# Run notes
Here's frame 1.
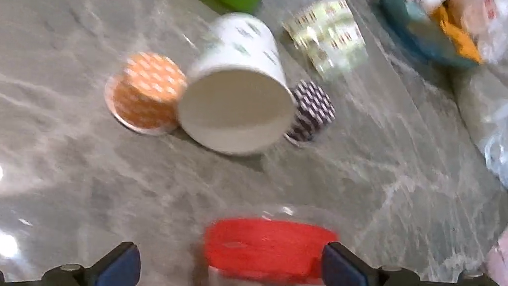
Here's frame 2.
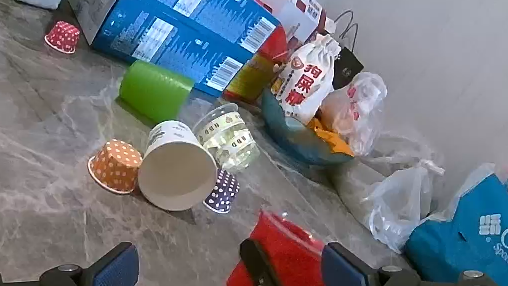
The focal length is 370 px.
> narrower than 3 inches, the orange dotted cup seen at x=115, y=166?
yep
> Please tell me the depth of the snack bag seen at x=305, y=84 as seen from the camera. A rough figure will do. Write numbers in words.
twenty-seven inches
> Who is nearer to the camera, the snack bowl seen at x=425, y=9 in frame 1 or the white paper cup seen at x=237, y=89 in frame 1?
the white paper cup
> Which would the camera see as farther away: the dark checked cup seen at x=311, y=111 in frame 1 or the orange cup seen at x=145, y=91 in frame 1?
the dark checked cup
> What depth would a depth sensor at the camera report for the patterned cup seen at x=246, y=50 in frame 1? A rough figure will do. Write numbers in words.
eight inches
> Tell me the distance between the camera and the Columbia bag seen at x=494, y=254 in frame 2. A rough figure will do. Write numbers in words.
twenty-three inches
